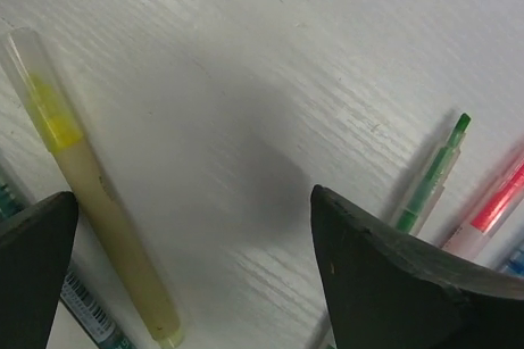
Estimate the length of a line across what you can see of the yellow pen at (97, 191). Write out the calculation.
Physical size ≈ 12.1 cm
Edges: (10, 32), (180, 340)
Apparent size = √((180 − 10)² + (340 − 32)²) = 352 px
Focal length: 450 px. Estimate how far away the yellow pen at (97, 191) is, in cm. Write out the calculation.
Distance = focal length × physical size ÷ apparent size = 450 × 12.1 ÷ 352 = 15.5 cm
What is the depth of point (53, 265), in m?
0.127
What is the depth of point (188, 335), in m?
0.165
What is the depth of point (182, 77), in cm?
14.6
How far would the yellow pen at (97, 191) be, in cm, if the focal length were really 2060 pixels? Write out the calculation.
Distance = focal length × physical size ÷ apparent size = 2060 × 12.1 ÷ 352 = 70.8 cm
